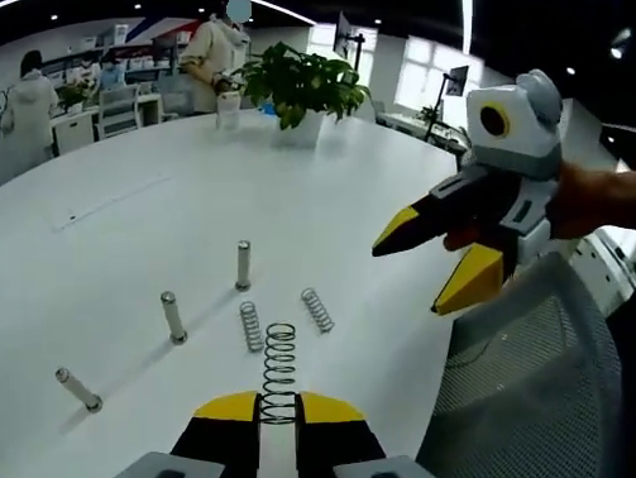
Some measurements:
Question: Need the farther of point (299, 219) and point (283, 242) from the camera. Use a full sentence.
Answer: Of the two, point (299, 219) and point (283, 242), the farther is point (299, 219).

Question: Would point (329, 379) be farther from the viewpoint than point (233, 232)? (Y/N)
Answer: N

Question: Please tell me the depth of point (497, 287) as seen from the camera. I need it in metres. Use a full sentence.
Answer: The camera sees point (497, 287) at a depth of 0.130 meters.

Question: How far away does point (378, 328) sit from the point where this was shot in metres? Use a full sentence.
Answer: Along the camera's viewing axis, point (378, 328) is 0.272 meters out.

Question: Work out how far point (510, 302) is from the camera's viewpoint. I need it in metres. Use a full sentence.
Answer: Point (510, 302) has a depth from the camera of 0.247 meters.

